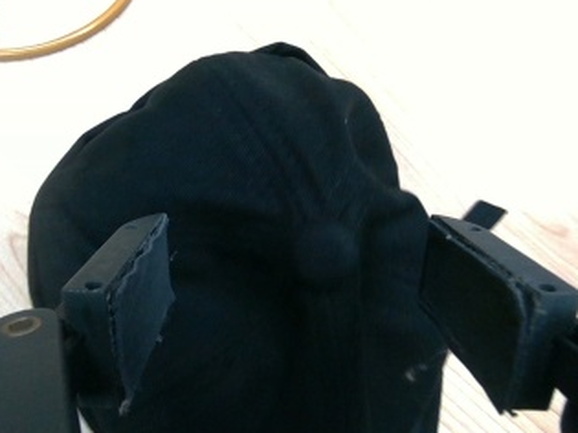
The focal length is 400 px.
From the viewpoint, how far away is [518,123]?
0.28 meters

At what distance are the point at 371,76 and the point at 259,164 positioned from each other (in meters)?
0.15

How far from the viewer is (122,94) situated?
202mm

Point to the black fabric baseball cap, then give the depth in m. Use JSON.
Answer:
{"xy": [241, 178], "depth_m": 0.136}

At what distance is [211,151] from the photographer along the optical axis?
13.7cm

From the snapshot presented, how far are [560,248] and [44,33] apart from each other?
0.33 meters

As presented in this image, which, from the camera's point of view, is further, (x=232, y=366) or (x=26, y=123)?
(x=26, y=123)

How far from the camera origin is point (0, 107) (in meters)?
0.18

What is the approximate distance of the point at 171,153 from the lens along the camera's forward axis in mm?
131

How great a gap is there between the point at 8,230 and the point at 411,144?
22.4cm

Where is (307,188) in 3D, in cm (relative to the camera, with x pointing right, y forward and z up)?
(0.6, 13.7, 1.0)

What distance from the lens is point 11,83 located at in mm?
186

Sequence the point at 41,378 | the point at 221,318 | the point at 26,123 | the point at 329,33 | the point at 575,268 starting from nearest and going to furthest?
the point at 41,378
the point at 221,318
the point at 26,123
the point at 329,33
the point at 575,268

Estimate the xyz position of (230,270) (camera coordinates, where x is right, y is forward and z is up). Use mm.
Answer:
(-19, 127, -17)

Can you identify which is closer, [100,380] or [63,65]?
[100,380]

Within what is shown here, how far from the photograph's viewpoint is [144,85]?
0.21 meters

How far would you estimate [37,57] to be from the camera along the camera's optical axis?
0.19 meters

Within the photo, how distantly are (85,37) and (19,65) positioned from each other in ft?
0.12
